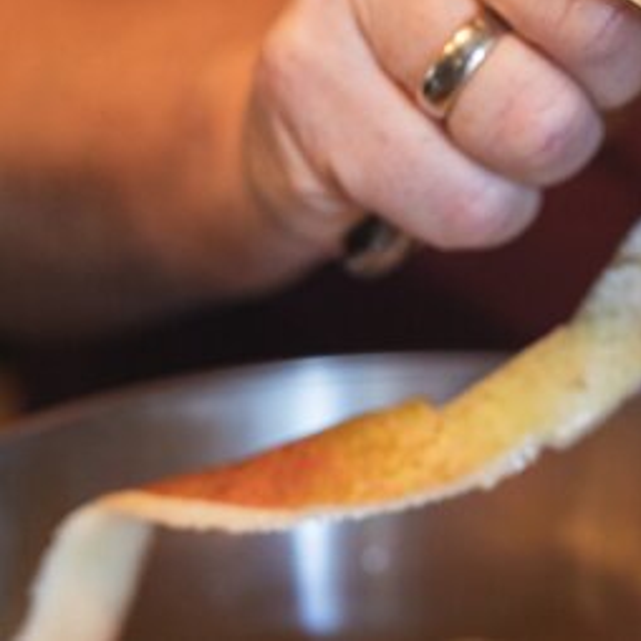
Distance of the gold ring located at column 458, row 64 from the lens? Use inches. Return JSON. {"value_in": 19.5}
Distance of the surface at column 66, row 64 from the lens? Use inches. Return JSON. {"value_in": 25.5}
Distance of the surface at column 359, row 89 from the lens? Use inches. Return JSON. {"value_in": 20.4}
Distance of the surface at column 455, row 41 from the lens? Use inches. Return JSON. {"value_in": 19.5}
Distance of the surface at column 172, row 273 from the lens? Use inches. Return JSON. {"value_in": 25.2}
